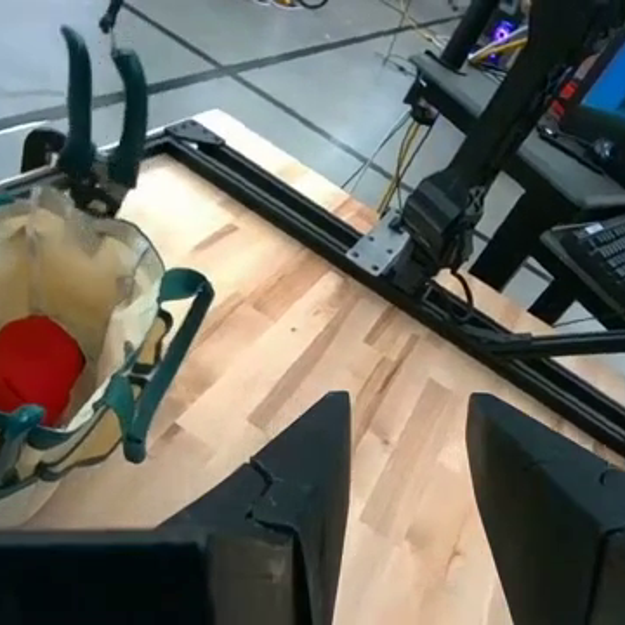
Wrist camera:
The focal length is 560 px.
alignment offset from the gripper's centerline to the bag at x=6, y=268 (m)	0.256 to the left, 0.044 down
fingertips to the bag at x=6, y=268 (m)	0.379
